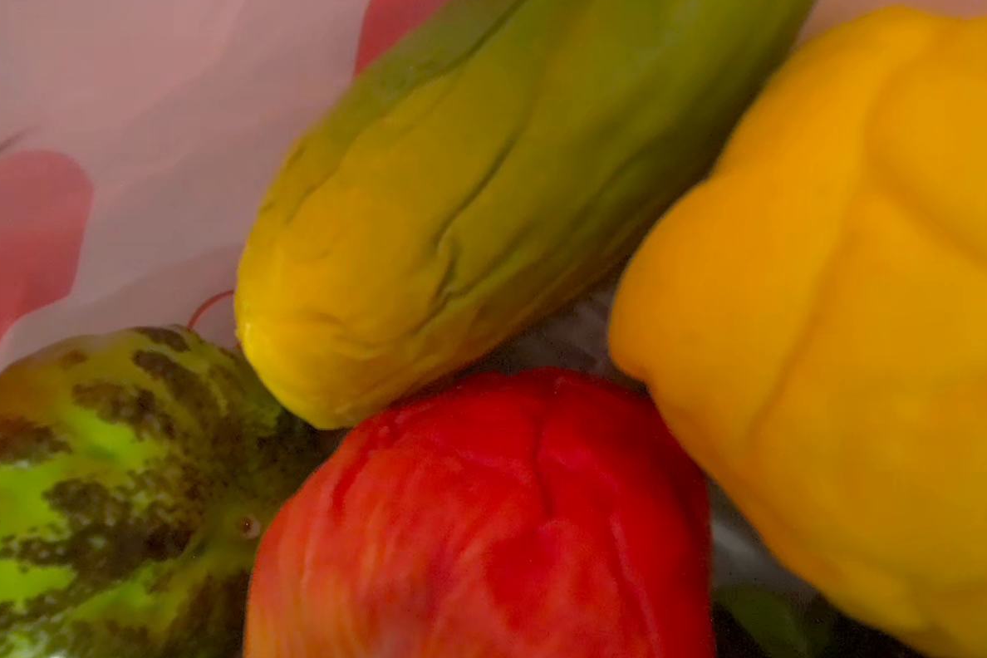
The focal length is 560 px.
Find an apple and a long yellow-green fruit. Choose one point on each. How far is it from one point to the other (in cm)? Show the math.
Apple: pixel (478, 579), depth ~ 6.1 cm
Long yellow-green fruit: pixel (501, 157), depth ~ 7.7 cm
Gap across the image ~ 4.7 cm
Depth gap = 7.7 - 6.1 = 1.6 cm
Straight-line distance = sqrt(gap across the image**2 + depth gap**2) = sqrt(4.7**2 + 1.6**2) = 5.0 cm
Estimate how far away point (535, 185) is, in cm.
7.9
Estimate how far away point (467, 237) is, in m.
0.081
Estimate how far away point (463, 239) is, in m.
0.082
